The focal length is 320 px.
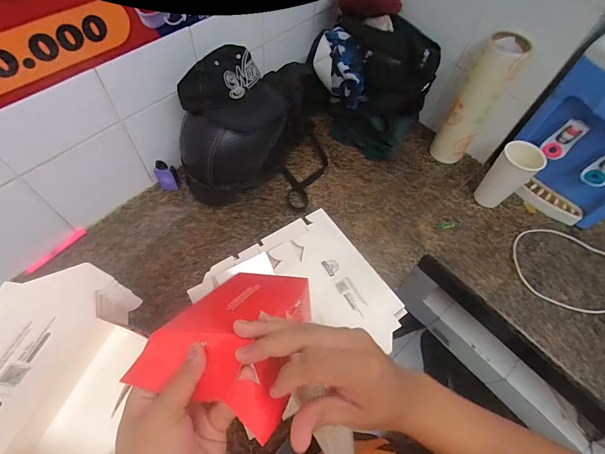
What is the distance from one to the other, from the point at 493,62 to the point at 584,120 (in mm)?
220

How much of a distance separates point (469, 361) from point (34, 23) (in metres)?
1.14

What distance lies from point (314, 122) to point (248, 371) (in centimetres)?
75.4

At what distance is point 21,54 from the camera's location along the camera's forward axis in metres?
0.45

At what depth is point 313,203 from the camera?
0.80 metres

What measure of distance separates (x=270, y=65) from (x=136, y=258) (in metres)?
0.59

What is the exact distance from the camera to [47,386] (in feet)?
1.36

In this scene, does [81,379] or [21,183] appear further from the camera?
[21,183]

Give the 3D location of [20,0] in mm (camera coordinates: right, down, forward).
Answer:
(-375, -300, 418)

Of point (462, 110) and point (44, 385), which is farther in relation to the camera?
point (462, 110)

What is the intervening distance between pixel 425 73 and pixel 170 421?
830 mm

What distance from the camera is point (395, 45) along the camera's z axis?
77.5cm

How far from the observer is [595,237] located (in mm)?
794

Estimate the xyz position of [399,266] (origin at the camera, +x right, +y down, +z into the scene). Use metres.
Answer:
(0.216, 0.089, 0.728)

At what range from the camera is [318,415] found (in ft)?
0.79

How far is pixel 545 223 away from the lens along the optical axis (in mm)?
790

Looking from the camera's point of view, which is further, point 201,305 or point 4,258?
point 4,258

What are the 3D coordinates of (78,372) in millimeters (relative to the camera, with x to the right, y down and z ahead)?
(-324, 211, 461)

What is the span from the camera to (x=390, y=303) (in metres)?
0.65

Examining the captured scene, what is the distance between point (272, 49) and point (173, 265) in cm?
59.7

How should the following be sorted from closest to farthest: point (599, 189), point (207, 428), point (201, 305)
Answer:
point (207, 428), point (201, 305), point (599, 189)

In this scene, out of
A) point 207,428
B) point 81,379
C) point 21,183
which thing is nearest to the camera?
point 207,428

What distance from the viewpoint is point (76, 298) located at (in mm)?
425
